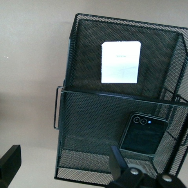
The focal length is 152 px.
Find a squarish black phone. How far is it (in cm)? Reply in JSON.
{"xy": [143, 134], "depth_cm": 29.0}
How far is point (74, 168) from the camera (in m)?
0.34
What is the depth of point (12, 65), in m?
0.41
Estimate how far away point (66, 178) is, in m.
0.32
